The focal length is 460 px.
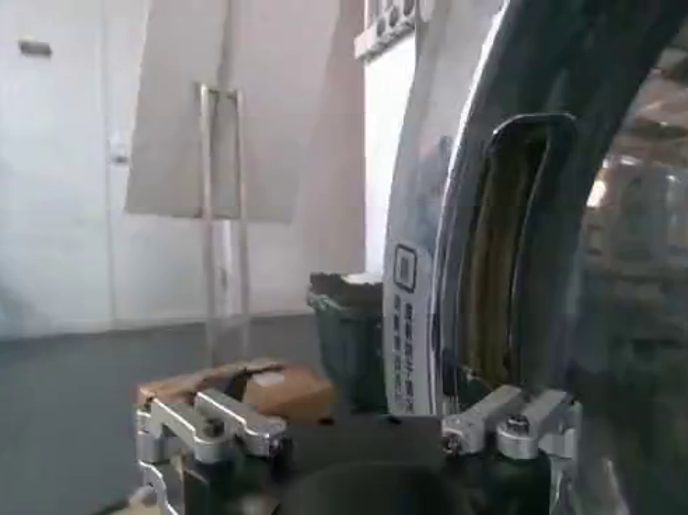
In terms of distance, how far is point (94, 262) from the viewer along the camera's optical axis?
2810 millimetres

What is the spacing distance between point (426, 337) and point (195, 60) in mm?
1231

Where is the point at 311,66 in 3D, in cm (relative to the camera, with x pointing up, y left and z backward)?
(59.6, 10.2, -142.6)

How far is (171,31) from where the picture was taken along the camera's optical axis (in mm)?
1158

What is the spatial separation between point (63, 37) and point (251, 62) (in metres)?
2.15

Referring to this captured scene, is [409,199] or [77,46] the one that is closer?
[409,199]

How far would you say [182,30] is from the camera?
46.19 inches

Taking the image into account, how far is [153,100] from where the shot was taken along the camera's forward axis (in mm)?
1177

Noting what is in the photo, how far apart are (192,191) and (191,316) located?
1.95 meters

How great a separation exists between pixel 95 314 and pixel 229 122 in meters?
2.08

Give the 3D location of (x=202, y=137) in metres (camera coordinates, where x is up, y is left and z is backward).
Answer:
(0.336, 0.398, -1.271)

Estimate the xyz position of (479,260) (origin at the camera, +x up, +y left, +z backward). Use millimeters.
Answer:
(-2, -62, -210)

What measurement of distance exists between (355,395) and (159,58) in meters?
1.10

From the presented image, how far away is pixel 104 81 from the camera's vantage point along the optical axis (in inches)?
110.63

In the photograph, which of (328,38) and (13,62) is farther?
(13,62)

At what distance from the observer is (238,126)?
133.2 centimetres

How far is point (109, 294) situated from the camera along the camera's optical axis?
2.85 m

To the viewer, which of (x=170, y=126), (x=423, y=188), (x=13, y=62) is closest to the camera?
(x=423, y=188)

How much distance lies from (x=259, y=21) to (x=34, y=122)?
2116 millimetres

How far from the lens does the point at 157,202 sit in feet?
4.13

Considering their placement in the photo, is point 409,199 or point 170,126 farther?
point 170,126

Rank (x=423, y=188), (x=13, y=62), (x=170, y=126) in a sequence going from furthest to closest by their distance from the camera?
(x=13, y=62)
(x=170, y=126)
(x=423, y=188)

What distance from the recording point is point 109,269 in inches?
112.21
